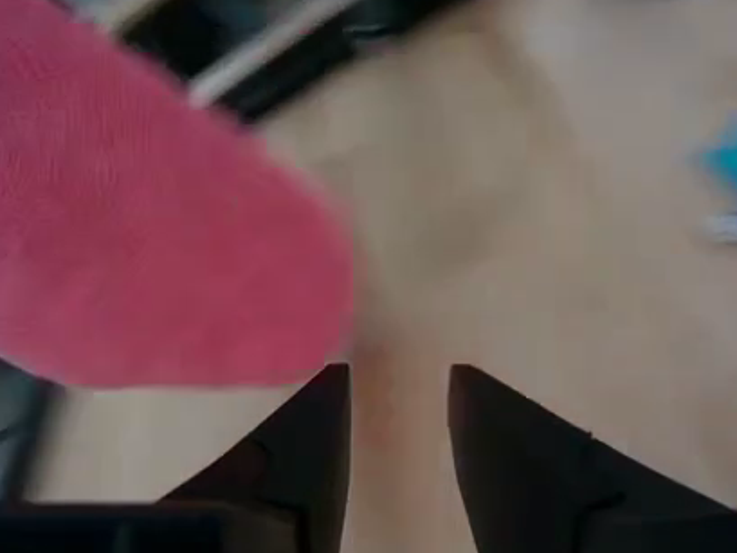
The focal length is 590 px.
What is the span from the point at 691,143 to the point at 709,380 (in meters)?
0.118

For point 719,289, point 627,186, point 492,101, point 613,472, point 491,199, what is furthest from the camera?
point 492,101

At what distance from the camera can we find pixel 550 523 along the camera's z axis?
0.065m

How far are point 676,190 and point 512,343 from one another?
9.6cm

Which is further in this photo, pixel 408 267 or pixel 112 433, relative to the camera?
pixel 112 433

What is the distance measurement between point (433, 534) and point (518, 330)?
91 mm

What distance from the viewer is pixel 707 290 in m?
0.219

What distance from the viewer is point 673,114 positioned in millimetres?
280

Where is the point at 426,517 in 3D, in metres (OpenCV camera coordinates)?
(0.022, 0.093, 0.223)

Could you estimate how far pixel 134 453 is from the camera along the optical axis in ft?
1.126

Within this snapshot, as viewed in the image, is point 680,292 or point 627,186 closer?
point 680,292

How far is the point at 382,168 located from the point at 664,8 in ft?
0.598

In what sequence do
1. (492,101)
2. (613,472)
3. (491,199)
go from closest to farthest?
(613,472) < (491,199) < (492,101)

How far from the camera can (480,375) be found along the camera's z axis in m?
0.098

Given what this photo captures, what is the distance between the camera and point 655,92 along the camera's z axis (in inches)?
11.60

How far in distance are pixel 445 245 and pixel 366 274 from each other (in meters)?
0.048

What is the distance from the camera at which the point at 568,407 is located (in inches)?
8.67

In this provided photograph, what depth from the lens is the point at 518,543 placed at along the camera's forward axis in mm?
74

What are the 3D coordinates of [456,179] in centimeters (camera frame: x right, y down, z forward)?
(5.0, -5.5, 33.7)

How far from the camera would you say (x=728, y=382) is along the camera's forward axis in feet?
0.642

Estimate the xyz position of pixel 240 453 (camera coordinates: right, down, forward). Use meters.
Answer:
(-0.015, 0.021, 0.069)

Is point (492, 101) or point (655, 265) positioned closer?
point (655, 265)

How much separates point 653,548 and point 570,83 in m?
0.328
